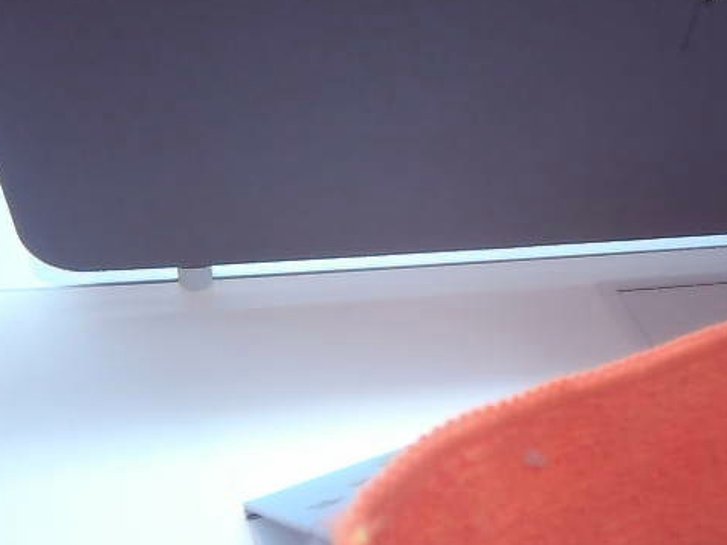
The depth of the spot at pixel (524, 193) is 0.497 metres.
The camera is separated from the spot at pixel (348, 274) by 0.528 metres.
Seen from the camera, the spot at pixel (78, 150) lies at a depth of 0.415 metres.
